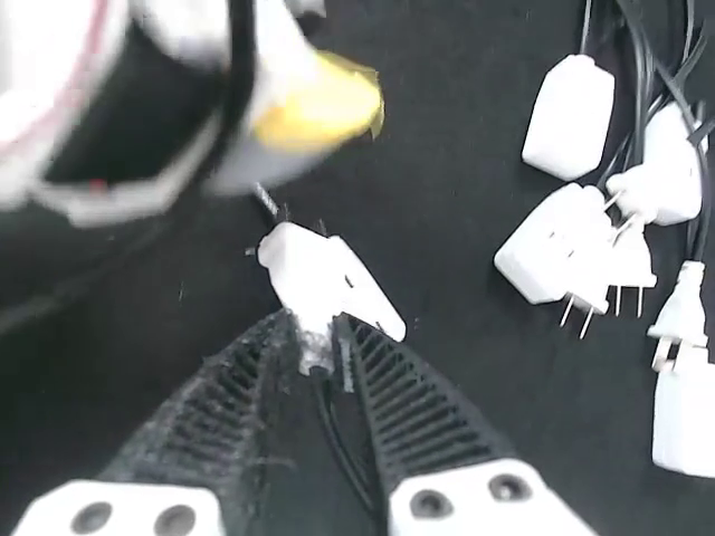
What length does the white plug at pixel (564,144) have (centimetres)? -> 5.8cm
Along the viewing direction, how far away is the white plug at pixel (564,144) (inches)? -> 9.0in
